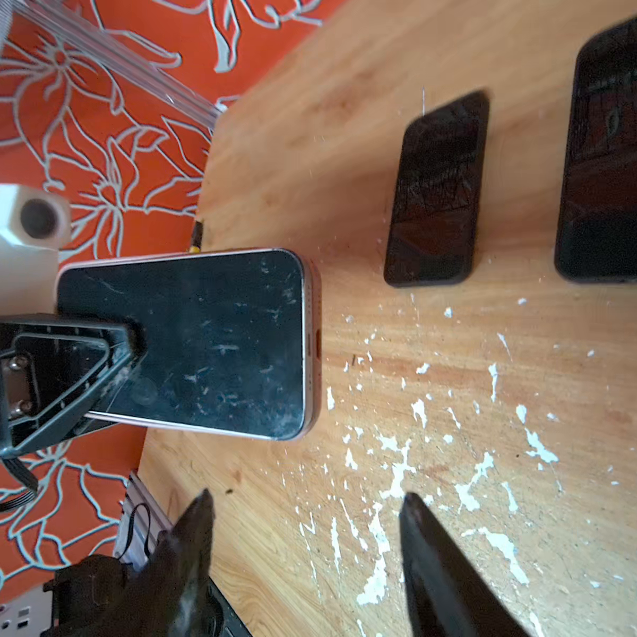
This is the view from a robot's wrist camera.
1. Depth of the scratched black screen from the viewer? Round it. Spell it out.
Fifteen centimetres.
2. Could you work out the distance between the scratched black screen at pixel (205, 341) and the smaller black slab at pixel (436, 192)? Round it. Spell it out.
Twenty-three centimetres.
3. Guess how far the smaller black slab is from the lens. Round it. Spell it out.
Twenty-nine centimetres.
